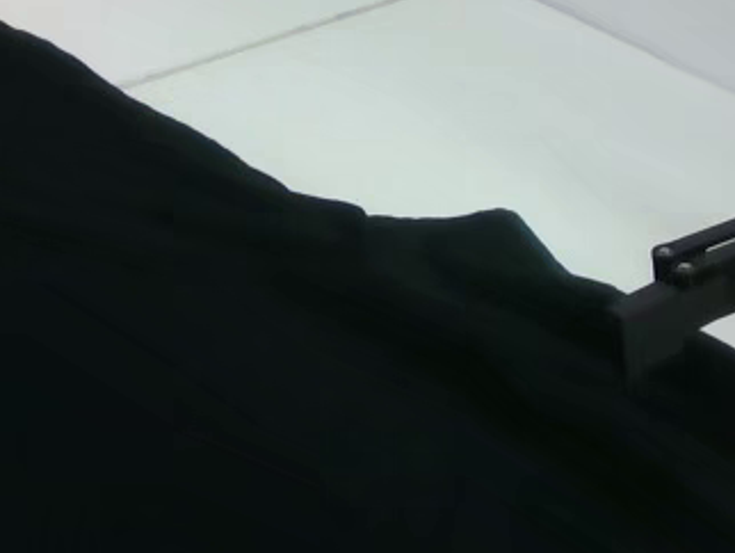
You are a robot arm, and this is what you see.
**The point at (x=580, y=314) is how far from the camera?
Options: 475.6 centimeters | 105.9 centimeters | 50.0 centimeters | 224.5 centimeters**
50.0 centimeters

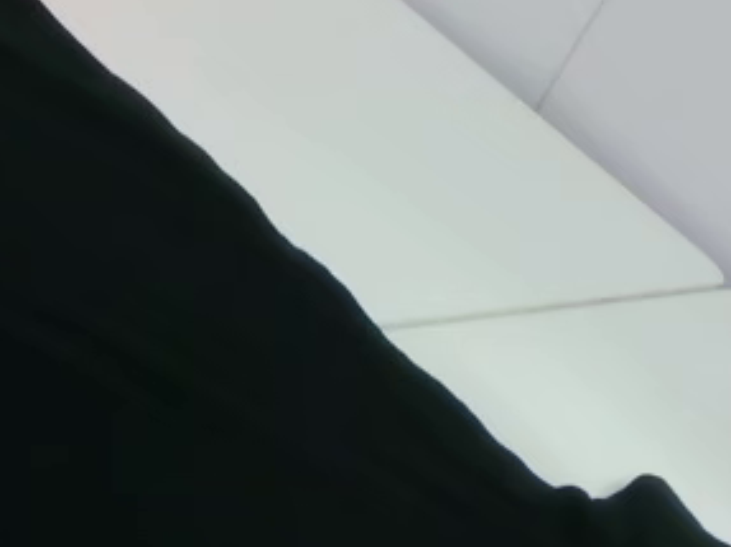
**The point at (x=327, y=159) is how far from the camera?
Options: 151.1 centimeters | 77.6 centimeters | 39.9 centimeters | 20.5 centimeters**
77.6 centimeters

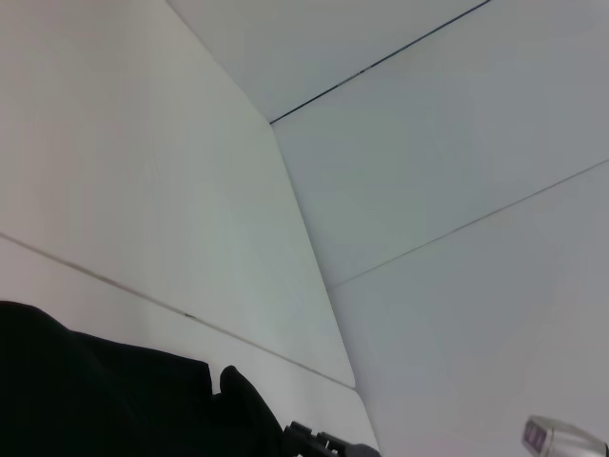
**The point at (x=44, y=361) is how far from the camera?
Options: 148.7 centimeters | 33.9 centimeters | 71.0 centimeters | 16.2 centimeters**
33.9 centimeters

